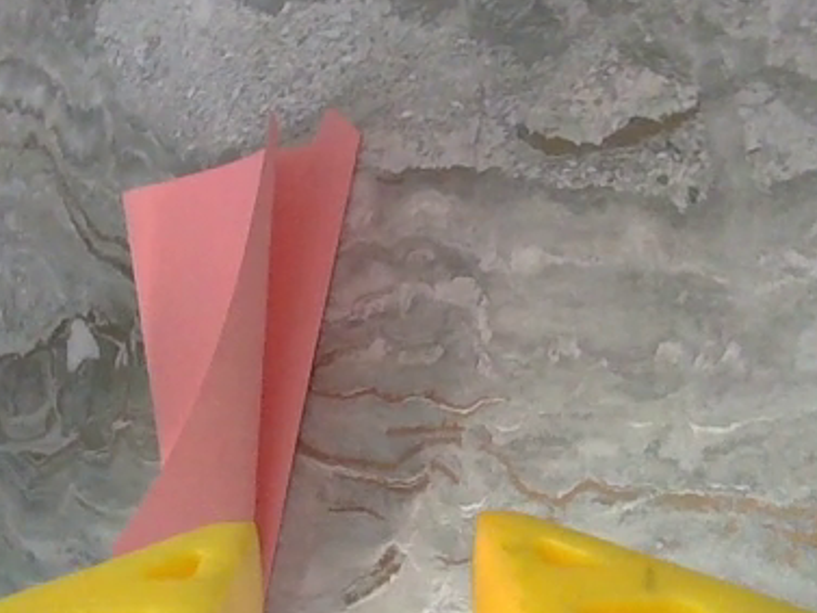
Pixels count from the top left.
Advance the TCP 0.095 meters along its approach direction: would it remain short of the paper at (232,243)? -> Yes
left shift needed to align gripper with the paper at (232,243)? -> Yes
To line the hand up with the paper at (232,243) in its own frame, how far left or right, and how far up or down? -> Left 0.037 meters, down 0.036 meters
